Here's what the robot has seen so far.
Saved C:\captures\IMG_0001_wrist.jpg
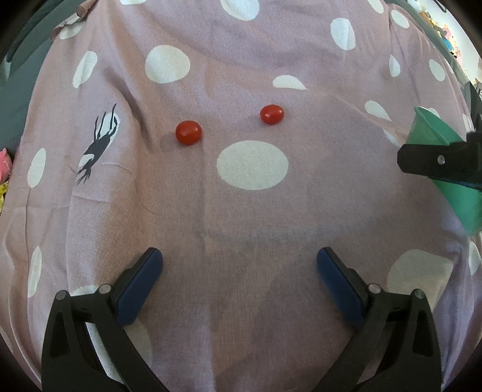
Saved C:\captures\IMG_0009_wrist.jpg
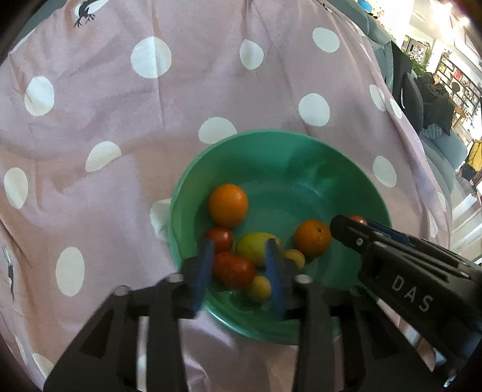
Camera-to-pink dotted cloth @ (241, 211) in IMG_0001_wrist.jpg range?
5.4 inches.
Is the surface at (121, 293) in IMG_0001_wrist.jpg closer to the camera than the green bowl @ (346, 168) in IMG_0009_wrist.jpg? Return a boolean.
True
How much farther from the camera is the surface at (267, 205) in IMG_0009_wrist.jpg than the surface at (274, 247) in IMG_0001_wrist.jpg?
4.2 inches.
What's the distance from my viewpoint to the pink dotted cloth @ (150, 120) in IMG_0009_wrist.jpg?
10.3 inches.
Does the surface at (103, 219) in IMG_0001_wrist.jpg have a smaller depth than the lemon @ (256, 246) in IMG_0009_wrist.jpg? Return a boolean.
True
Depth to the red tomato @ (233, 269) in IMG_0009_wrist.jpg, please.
6.1 inches.
